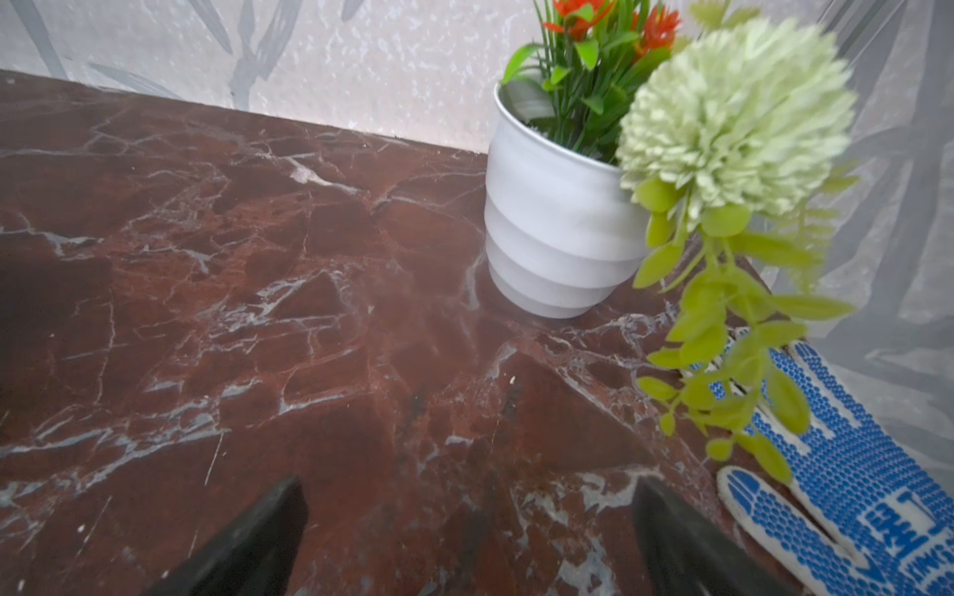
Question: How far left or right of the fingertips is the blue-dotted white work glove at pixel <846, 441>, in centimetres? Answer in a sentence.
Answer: With respect to the gripper tips, the lateral displacement of the blue-dotted white work glove at pixel <846, 441> is 23 centimetres to the right.

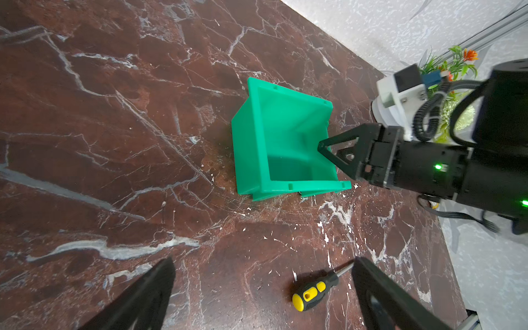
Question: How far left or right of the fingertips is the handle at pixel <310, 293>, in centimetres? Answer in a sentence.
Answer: With respect to the gripper tips, the lateral displacement of the handle at pixel <310, 293> is 6 centimetres to the right.

